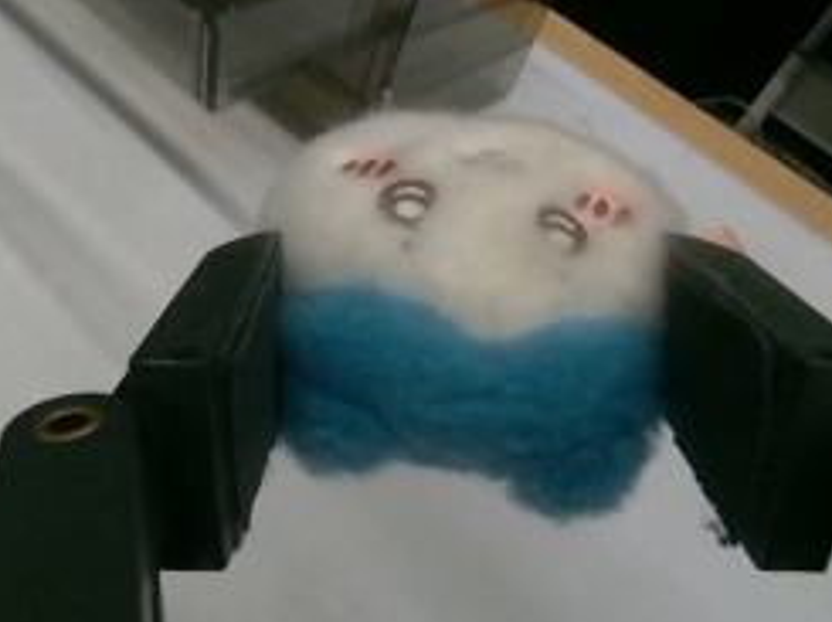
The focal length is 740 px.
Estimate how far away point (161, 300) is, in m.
0.245
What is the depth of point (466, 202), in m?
0.088
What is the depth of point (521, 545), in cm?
22.4
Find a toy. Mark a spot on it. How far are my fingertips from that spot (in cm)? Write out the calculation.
Where the fingertips would meet: at (468, 311), depth ≈ 11.2 cm
Toy: at (470, 307), depth ≈ 8.1 cm
Forward = object depth − fingertip depth = 8.1 − 11.2 = -3.1 cm
Right of the fingertips ≈ -0.2 cm
Down from the fingertips ≈ -0.2 cm
Distance = √(forward² + right² + down²) = √((-3.1)² + (-0.2)² + (-0.2)²) = 3.1 cm
